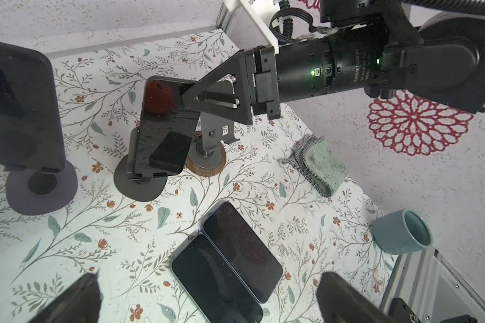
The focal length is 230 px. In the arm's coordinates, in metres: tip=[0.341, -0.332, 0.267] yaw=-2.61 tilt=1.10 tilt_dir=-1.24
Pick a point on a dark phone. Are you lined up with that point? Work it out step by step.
Dark phone: at (226, 228)
Where the gripper would land, going straight down: (145, 308)
Error right in the picture: about 0.108 m
Error up in the picture: about 0.102 m
Picture right, in the arm's axes = (cos(yaw), sin(yaw)) = (cos(-2.61), sin(-2.61)) = (-0.862, -0.507)
Picture up, in the arm's axes = (-sin(yaw), cos(yaw)) = (0.507, -0.862)
Move = error right * picture right + error up * picture up = 0.108 * (-0.862, -0.507) + 0.102 * (0.507, -0.862) = (-0.041, -0.143) m
Goal = tip + move = (0.341, -0.332) + (-0.041, -0.143) = (0.300, -0.475) m
Length of the move = sqrt((-0.041)^2 + (-0.143)^2) = 0.149 m
Lined up (within 0.02 m)? 0.149 >= 0.02, so no
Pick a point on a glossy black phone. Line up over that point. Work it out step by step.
Glossy black phone: at (5, 73)
Where the gripper would land, going straight down: (145, 308)
Error right in the picture: about -0.162 m
Error up in the picture: about 0.156 m
Picture right, in the arm's axes = (cos(yaw), sin(yaw)) = (cos(-2.61), sin(-2.61)) = (-0.862, -0.507)
Picture up, in the arm's axes = (-sin(yaw), cos(yaw)) = (0.507, -0.862)
Move = error right * picture right + error up * picture up = -0.162 * (-0.862, -0.507) + 0.156 * (0.507, -0.862) = (0.219, -0.052) m
Goal = tip + move = (0.341, -0.332) + (0.219, -0.052) = (0.560, -0.384) m
Length of the move = sqrt(0.219^2 + (-0.052)^2) = 0.225 m
Lined up before the move (within 0.02 m)? 0.225 >= 0.02, so no
